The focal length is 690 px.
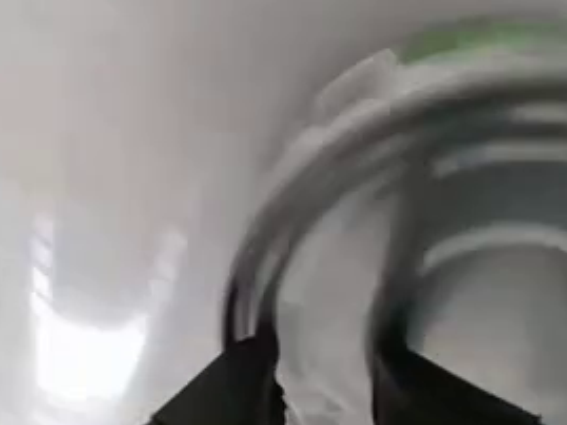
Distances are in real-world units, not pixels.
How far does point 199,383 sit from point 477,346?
59 mm

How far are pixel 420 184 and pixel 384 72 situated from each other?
18 mm

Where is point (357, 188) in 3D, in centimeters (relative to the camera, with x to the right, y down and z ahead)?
(1.2, -0.4, 11.0)

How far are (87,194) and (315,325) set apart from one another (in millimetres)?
47

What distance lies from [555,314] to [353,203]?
42mm

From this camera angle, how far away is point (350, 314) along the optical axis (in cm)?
11.9

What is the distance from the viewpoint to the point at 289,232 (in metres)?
0.113

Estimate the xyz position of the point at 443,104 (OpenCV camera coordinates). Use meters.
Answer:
(0.024, -0.016, 0.105)

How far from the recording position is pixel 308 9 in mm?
107

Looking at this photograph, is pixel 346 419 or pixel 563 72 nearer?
pixel 563 72

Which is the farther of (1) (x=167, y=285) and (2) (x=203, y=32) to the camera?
(1) (x=167, y=285)

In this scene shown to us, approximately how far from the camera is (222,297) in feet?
0.433

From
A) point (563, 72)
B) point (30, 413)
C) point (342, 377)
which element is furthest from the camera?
point (30, 413)

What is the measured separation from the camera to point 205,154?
119mm

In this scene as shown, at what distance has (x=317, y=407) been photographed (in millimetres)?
125

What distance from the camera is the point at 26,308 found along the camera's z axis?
135 millimetres

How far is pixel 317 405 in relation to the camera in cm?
12.5

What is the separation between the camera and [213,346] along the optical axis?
0.453 ft

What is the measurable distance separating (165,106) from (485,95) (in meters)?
0.051

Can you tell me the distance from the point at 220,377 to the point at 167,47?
0.054 metres

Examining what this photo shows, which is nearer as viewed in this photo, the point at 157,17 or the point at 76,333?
the point at 157,17

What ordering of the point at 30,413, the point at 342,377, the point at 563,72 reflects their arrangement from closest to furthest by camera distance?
the point at 563,72 → the point at 342,377 → the point at 30,413

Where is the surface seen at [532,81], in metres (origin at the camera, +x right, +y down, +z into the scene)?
(0.037, -0.019, 0.103)
